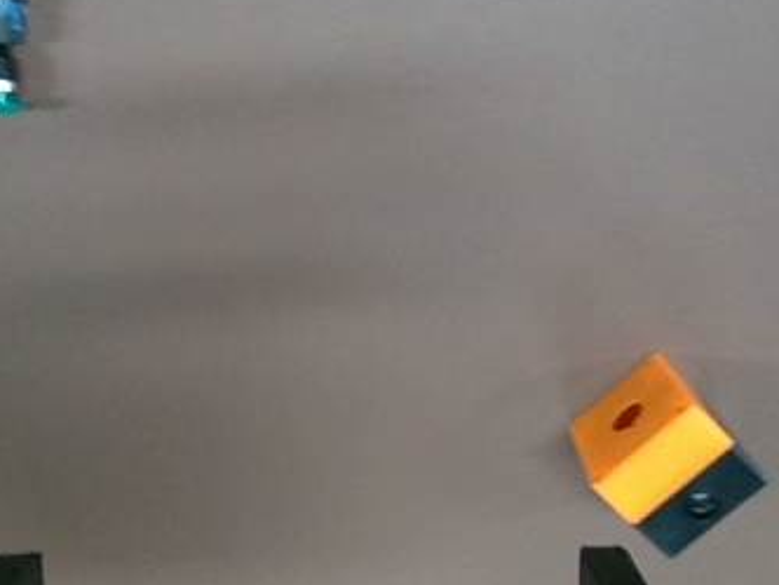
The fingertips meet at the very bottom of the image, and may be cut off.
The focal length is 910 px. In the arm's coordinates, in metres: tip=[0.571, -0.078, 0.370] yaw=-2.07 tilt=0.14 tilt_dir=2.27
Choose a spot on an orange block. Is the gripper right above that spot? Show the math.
Orange block: at (646, 440)
Spot straight below the gripper: (381, 179)
Offset right in the image ≈ 0.145 m
Offset up in the image ≈ -0.130 m
Image right, in the arm's axes = (cos(yaw), sin(yaw)) = (cos(-2.07), sin(-2.07)) = (-0.479, -0.878)
Image up, in the arm's axes = (-sin(yaw), cos(yaw)) = (0.878, -0.479)
Move = offset right * image right + offset up * image up = 0.145 * (-0.479, -0.878) + (-0.130) * (0.878, -0.479) = (-0.184, -0.065) m
New position = tip + move = (0.571, -0.078) + (-0.184, -0.065) = (0.387, -0.143) m
Length of the move = sqrt((-0.184)^2 + (-0.065)^2) = 0.195 m
Lined up (within 0.02 m)? 0.195 >= 0.02, so no
